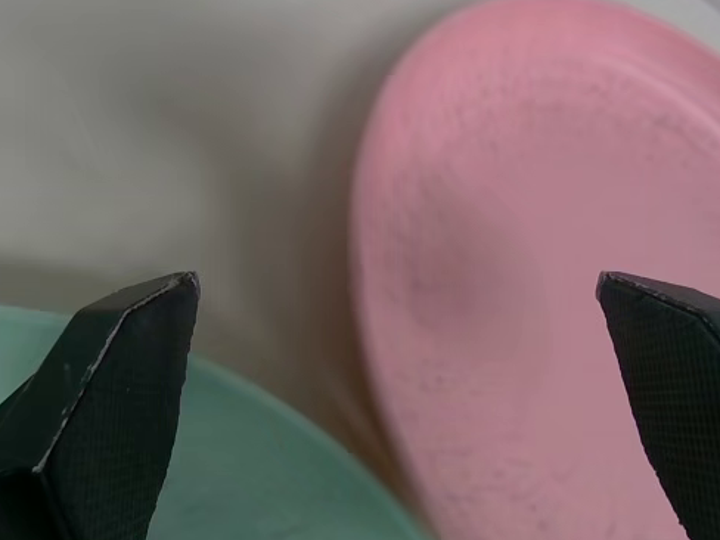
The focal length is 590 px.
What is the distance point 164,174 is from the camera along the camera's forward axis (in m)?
0.132

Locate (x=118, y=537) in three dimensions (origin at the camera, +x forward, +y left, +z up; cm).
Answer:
(7.0, 2.9, -3.2)

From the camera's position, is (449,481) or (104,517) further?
(449,481)

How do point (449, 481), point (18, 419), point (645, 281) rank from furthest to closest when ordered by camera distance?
point (449, 481), point (645, 281), point (18, 419)

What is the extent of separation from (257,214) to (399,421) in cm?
5.7

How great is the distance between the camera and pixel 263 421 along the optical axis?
0.370ft

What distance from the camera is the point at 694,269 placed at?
0.639 ft

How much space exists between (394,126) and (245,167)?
0.143ft

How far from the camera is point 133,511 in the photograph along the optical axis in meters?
0.074

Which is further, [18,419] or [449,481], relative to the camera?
[449,481]

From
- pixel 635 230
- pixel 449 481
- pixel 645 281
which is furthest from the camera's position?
pixel 635 230

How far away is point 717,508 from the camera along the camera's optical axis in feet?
0.238

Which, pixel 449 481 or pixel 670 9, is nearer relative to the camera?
pixel 449 481

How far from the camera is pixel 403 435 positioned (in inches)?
4.97

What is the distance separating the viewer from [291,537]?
109 millimetres

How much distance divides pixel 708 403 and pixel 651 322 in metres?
0.017

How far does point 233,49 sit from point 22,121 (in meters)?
0.054

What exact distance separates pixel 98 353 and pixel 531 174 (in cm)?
14.5

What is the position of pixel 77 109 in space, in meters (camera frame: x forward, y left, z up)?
(0.129, 0.064, 0.036)

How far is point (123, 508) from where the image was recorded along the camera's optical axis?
72 millimetres

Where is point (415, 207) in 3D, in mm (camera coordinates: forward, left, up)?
(155, -15, 17)

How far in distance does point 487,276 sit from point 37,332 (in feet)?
0.352

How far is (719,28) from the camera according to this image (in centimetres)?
25.1
